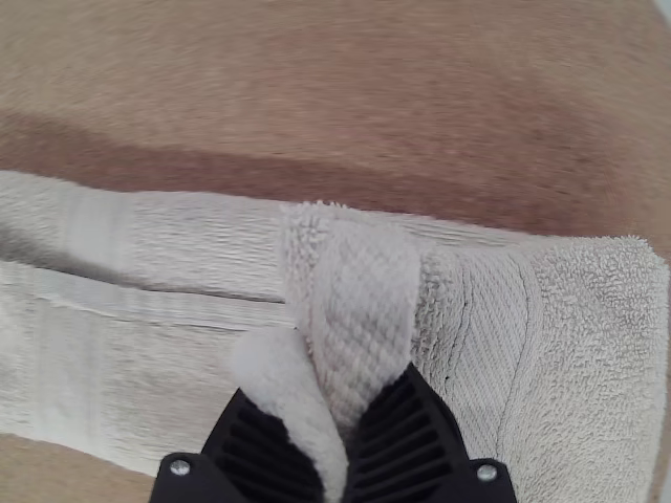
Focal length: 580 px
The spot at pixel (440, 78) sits 0.20 m from the camera.
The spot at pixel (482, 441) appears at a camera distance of 0.16 m.
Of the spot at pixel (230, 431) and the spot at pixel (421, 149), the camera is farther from the spot at pixel (421, 149).
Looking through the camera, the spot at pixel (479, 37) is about 0.20 m away.
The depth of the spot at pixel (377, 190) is 0.20 m.
